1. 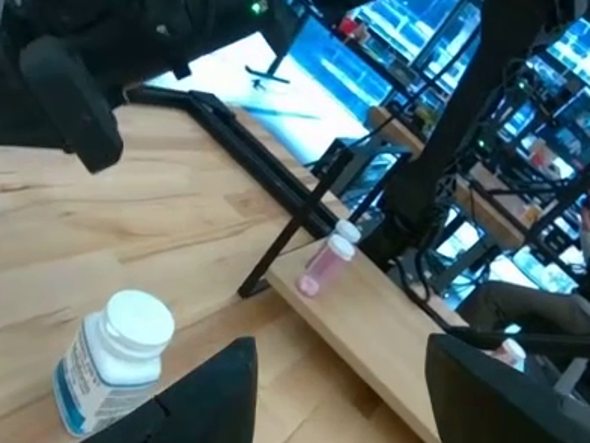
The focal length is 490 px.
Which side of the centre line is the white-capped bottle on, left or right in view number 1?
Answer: Left.
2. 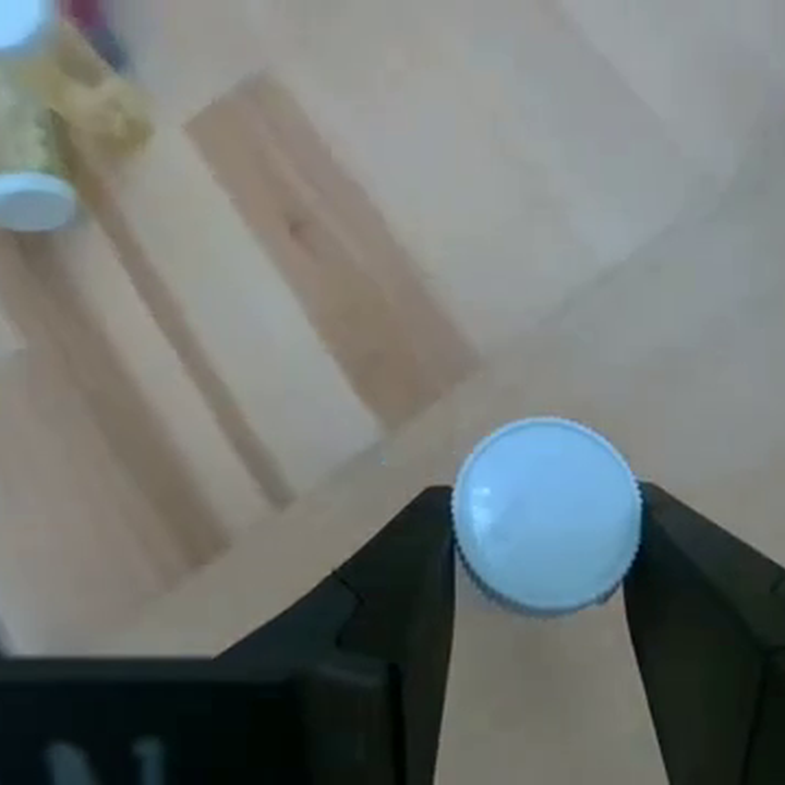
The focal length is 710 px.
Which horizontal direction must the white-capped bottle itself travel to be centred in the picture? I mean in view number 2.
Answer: Left.
